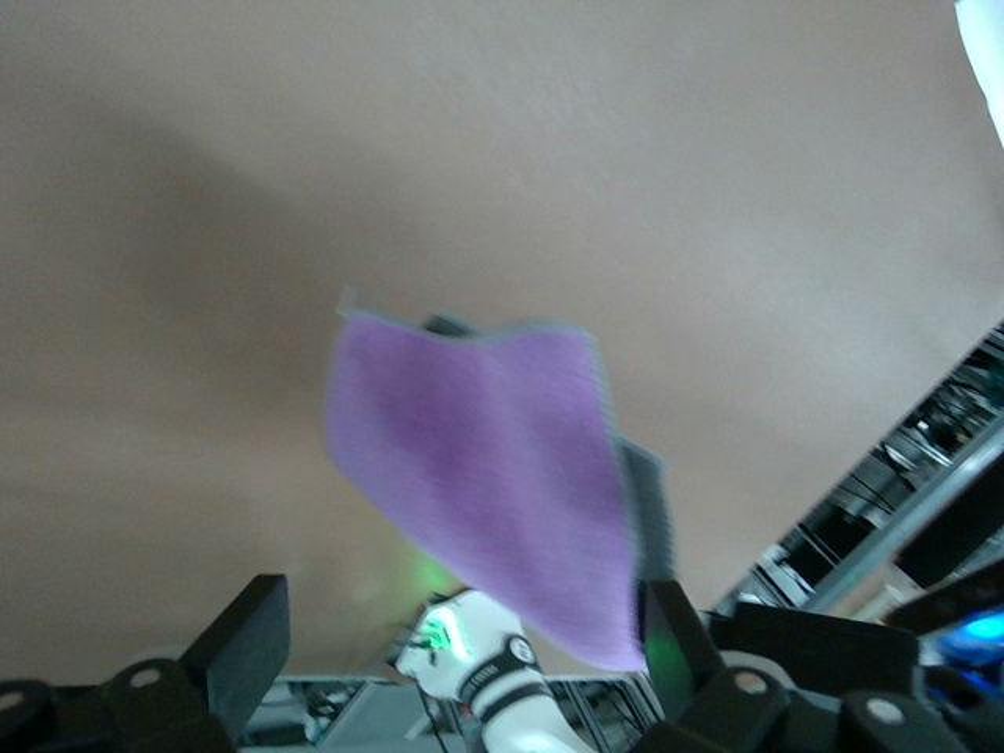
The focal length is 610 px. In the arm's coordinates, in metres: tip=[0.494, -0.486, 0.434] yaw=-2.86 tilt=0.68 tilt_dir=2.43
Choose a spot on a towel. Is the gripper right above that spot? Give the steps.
Towel: at (479, 438)
Going straight down, the gripper lands at: (387, 430)
Error right in the picture ≈ 0.025 m
Error up in the picture ≈ 0.011 m
Picture right, in the arm's axes = (cos(yaw), sin(yaw)) = (cos(-2.86), sin(-2.86)) = (-0.961, -0.278)
Picture up, in the arm's axes = (-sin(yaw), cos(yaw)) = (0.278, -0.961)
Move = error right · picture right + error up · picture up = 0.025 · (-0.961, -0.278) + 0.011 · (0.278, -0.961) = (-0.021, -0.018) m
Target = tip + move = (0.494, -0.486) + (-0.021, -0.018) = (0.473, -0.504) m
Distance to move = √((-0.021)² + (-0.018)²) = 0.028 m
Lined up (within 0.02 m)? 0.028 ≥ 0.02, so no
